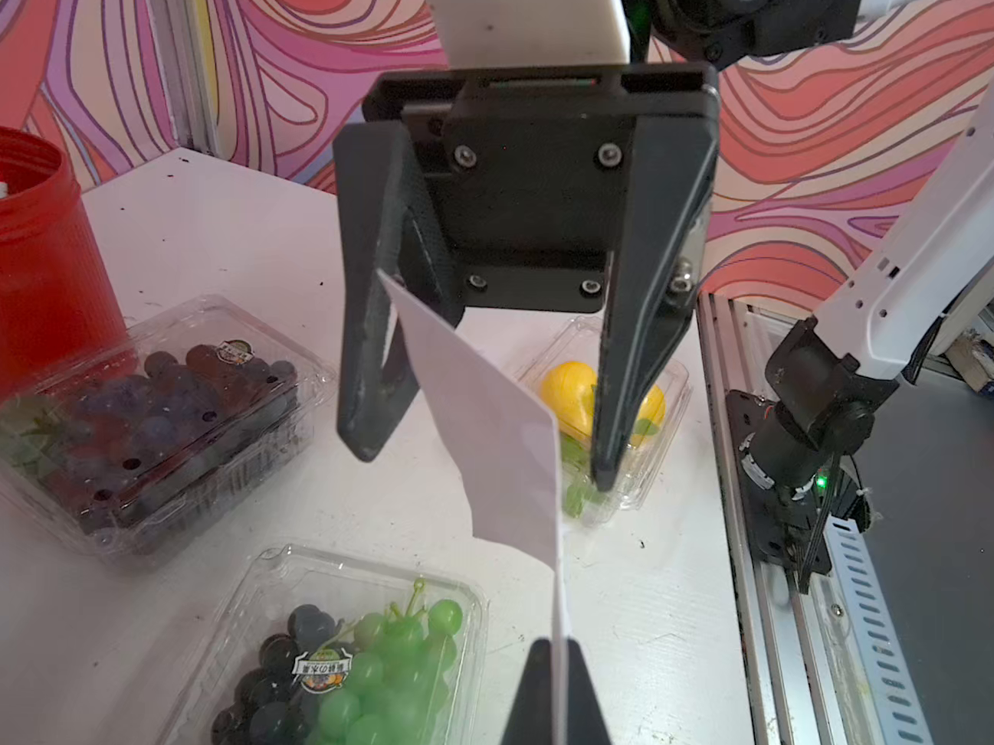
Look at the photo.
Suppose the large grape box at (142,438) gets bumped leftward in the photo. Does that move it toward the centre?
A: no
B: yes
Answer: A
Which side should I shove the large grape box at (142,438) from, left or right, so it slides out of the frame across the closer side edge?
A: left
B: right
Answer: B
